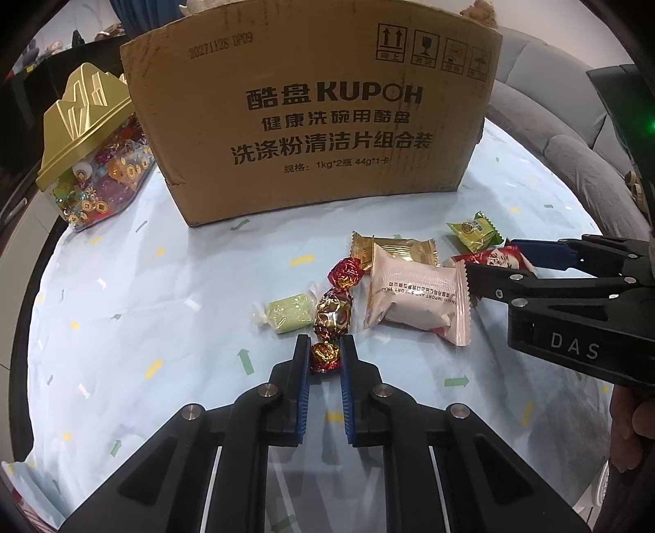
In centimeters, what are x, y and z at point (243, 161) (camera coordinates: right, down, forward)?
(-5.1, -7.4, 14.1)

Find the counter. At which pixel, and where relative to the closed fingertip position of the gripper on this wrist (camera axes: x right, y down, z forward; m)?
[172, 287], offset (-0.103, -0.029, 0.019)

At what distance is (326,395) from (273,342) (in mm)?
40

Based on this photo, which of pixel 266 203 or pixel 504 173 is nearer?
pixel 266 203

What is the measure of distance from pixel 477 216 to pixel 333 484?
7.97 inches

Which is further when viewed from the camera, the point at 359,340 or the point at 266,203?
the point at 266,203

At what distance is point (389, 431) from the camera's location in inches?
2.38

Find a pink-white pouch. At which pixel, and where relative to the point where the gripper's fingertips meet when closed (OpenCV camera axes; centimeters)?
[418,299], offset (4.5, -2.5, -1.6)

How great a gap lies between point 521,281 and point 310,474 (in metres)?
0.13

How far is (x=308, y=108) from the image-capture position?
119 millimetres

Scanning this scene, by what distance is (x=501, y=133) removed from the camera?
29.8 cm

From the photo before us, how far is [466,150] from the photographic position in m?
0.15

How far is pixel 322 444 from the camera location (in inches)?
3.98

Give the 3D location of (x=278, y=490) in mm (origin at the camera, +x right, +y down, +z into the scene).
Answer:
(-22, 101, 87)

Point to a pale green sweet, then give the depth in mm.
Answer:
(287,313), 133 mm

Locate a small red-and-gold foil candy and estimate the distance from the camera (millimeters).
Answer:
[324, 356], 113 millimeters

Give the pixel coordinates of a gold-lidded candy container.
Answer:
[94, 164]

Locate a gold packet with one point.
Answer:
(393, 248)

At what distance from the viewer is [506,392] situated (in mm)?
106

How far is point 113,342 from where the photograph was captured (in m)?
0.13

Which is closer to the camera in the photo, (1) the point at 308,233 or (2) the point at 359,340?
(2) the point at 359,340

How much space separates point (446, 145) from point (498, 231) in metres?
0.08

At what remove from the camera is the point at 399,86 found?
0.11 m
